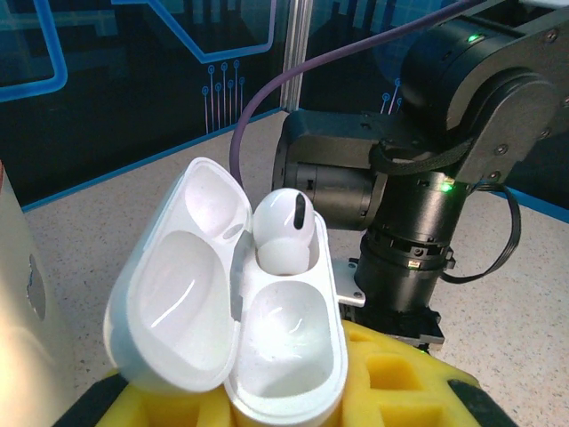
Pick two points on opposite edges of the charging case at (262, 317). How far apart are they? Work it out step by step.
Real size ≈ 4.0 cm
Edges: (132, 252), (347, 360)
Size in the image = sqrt((347 - 132)^2 + (360 - 252)^2) = 241 px
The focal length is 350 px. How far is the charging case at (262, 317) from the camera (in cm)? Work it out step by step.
Depth = focal length * real size / size in the image = 350 * 4.0 / 241 = 5.8 cm
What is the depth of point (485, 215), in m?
0.606
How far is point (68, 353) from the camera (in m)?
0.306
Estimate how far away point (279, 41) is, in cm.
83.0
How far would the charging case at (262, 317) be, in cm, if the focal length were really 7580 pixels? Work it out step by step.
Depth = focal length * real size / size in the image = 7580 * 4.0 / 241 = 125.8 cm
